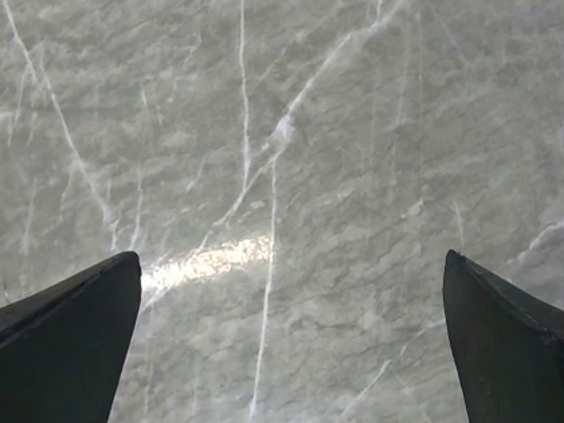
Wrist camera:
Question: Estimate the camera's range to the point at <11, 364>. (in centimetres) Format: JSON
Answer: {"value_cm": 8.9}

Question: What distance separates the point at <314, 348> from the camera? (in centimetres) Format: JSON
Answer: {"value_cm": 34.7}

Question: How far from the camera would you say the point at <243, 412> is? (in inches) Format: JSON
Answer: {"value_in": 13.9}

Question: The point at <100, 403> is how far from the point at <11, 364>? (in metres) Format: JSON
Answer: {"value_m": 0.040}

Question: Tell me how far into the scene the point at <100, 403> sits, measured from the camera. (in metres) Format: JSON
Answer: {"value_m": 0.125}

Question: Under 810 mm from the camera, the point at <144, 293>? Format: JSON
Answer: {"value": true}

